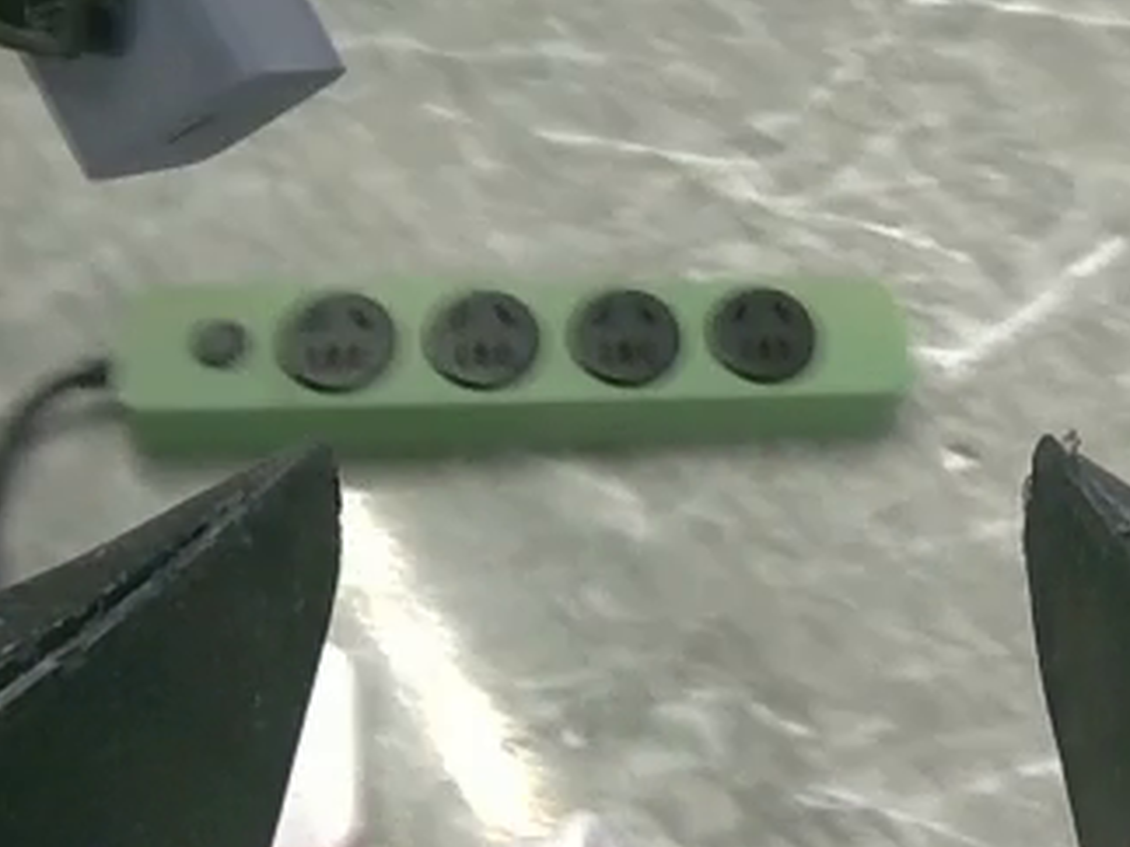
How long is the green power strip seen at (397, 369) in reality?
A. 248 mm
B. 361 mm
A
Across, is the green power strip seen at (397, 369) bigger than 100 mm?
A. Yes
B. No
B
